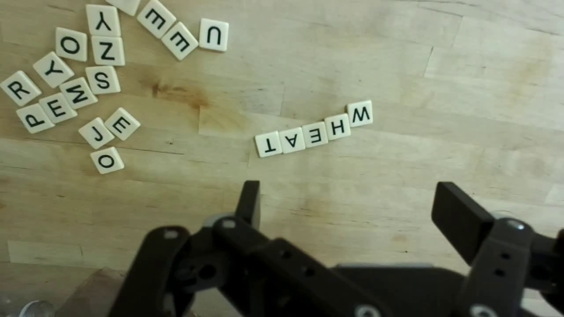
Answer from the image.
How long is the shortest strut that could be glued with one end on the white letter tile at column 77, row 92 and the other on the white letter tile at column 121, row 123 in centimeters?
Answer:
1.4
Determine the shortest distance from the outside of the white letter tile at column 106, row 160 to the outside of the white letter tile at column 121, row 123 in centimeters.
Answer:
1.0
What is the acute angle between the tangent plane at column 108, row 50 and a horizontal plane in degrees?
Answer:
1
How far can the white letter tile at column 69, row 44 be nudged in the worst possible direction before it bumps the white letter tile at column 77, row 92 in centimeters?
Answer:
1.2
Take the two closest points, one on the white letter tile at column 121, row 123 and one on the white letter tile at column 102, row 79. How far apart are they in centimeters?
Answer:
1.1
